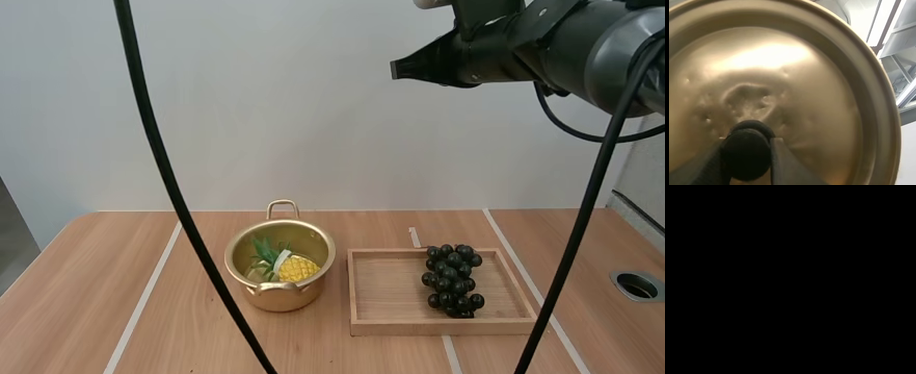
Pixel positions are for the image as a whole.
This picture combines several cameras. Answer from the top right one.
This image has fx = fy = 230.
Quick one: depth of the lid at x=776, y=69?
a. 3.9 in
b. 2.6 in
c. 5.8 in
c
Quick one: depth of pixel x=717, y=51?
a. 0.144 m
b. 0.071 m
a
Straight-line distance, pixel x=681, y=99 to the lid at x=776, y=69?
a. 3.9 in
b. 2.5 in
b
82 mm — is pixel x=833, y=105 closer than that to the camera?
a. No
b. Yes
a
